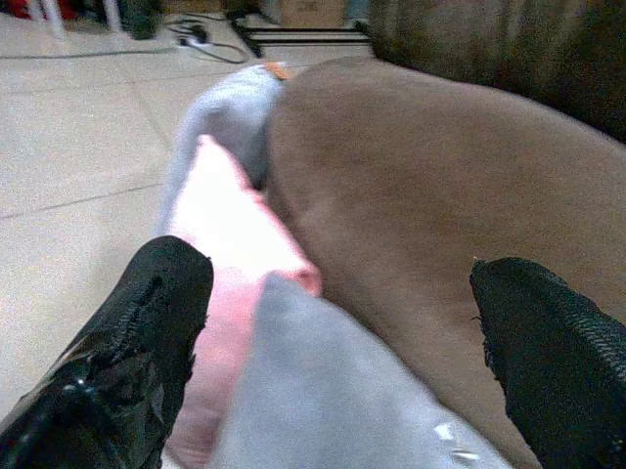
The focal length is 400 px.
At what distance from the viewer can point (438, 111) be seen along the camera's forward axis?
1.526 feet

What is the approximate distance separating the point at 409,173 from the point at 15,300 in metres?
0.70

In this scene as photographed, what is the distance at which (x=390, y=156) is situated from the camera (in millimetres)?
397

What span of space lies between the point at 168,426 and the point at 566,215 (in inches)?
15.32

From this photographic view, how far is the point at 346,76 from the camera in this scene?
542 millimetres

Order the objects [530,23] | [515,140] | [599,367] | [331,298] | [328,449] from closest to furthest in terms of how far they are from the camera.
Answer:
1. [599,367]
2. [328,449]
3. [331,298]
4. [515,140]
5. [530,23]

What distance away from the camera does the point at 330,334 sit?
289 millimetres

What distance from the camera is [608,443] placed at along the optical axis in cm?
5.9

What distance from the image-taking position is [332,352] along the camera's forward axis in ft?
0.92

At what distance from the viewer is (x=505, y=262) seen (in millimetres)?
91

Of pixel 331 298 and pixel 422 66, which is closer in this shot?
pixel 331 298

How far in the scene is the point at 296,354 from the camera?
0.924ft

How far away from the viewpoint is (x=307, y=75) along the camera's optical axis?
57.1cm

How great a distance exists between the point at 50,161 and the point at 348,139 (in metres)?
0.86

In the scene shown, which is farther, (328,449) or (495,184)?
(495,184)

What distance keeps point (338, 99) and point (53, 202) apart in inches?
27.96

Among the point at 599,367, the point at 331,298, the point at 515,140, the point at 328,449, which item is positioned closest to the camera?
the point at 599,367

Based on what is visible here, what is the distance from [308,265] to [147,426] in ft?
0.96

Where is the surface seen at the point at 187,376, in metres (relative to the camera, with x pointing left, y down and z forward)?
(0.025, 0.029, 0.080)

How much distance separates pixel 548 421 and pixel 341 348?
0.22 meters

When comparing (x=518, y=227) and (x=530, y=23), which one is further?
(x=530, y=23)

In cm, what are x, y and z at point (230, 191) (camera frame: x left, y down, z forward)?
(9.1, -4.4, 43.1)

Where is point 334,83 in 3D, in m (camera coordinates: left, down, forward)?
(-0.027, -0.195, 0.521)
